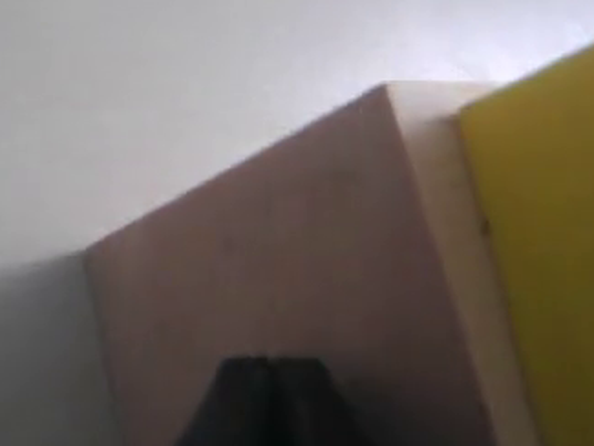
the surface at (174, 70) distance from viewpoint: 19.6 centimetres
the surface at (547, 244) → the surface at (421, 234) length: 1.4 centimetres
the surface at (421, 234) z distance from camera: 10.7 centimetres
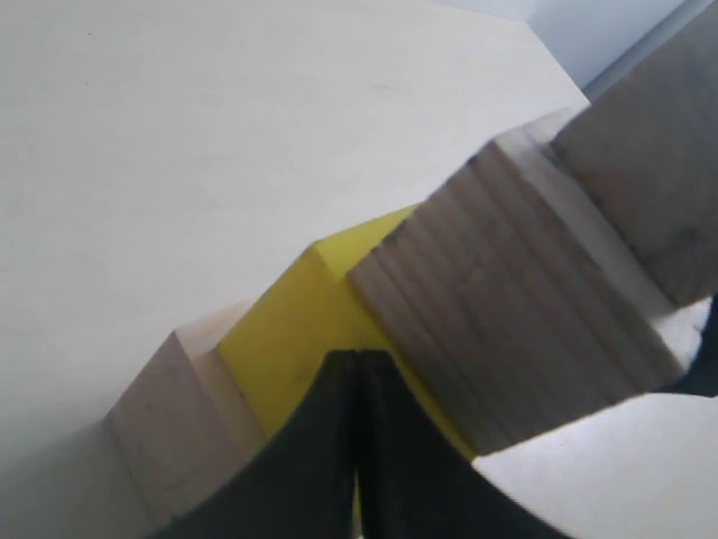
the surface at (94, 448) distance from viewpoint: 20.6 centimetres
the surface at (241, 252) → the surface at (94, 448) length: 11.9 centimetres
the surface at (705, 225) z distance from camera: 9.4 centimetres
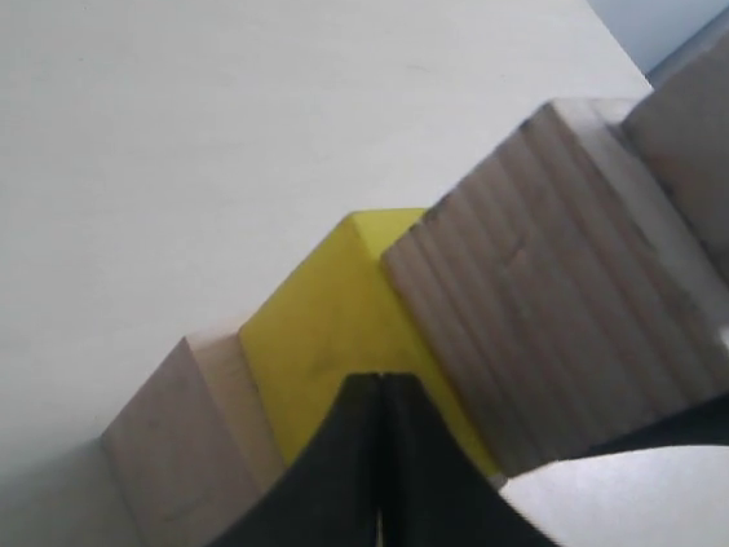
the surface at (493, 211) distance from viewpoint: 10.9 centimetres
the surface at (696, 123) → the surface at (472, 524) length: 7.1 centimetres
the surface at (696, 123) z distance from camera: 9.9 centimetres
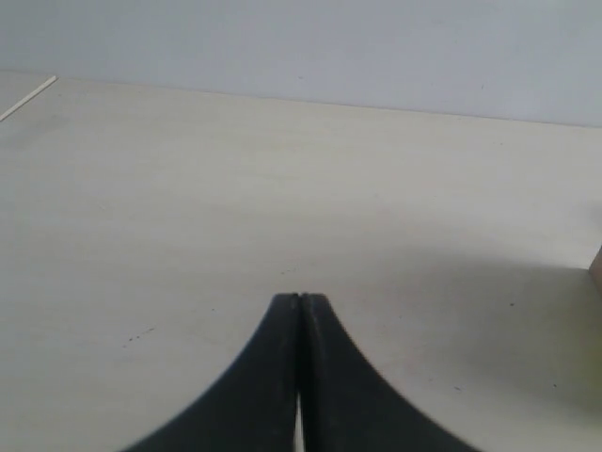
the surface at (164, 144) distance from viewpoint: 52.3 centimetres
the surface at (417, 295) → the surface at (555, 204) length: 22.7 centimetres
the surface at (417, 295) z distance from camera: 36.3 centimetres
